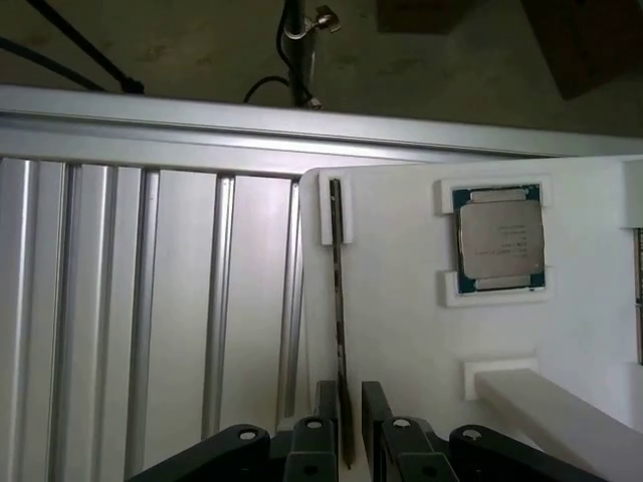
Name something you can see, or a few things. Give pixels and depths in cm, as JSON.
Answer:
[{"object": "ram", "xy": [340, 300], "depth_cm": 19.4}, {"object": "processor chip", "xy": [498, 238], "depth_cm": 19.6}, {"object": "slatted bench", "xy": [152, 321], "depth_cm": 20.9}, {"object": "white holder", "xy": [402, 331], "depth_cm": 20.6}]

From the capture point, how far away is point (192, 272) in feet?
0.689

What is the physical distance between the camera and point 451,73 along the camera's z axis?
1.077 metres

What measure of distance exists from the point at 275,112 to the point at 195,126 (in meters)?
0.043

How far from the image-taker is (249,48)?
1050 mm

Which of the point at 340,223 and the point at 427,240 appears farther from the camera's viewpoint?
the point at 427,240

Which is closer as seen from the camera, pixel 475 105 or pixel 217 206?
pixel 217 206

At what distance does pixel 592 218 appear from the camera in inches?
8.31

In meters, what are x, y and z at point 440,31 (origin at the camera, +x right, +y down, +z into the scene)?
(0.329, -0.588, 1.075)

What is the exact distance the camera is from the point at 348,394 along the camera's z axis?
0.652 ft

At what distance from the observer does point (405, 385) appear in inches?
8.14

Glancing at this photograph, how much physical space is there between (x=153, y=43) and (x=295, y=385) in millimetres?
1114

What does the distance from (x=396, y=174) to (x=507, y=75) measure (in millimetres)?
1095

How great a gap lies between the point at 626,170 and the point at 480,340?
0.120 m

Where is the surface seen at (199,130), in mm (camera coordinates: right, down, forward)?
(-65, -62, 211)

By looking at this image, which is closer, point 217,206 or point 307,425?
point 307,425

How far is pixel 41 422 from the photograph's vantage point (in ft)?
0.674

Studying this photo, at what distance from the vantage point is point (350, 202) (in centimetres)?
18.3
